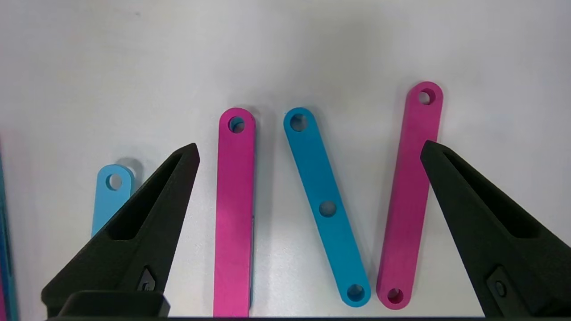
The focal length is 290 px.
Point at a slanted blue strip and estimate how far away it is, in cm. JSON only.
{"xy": [112, 199], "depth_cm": 16.0}
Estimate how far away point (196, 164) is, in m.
0.12
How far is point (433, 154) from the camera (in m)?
0.11
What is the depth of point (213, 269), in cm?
17.1
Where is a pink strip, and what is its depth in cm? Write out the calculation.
Position in the image: (421, 121)
Edges: (391, 192), (427, 198)
Span in the image = √((427 - 391)² + (198 - 192)²) = 36 px
Real span ≈ 1.9 cm
Depth = focal length · real span / span in the image = 290 · 1.9 / 36 = 15.3 cm
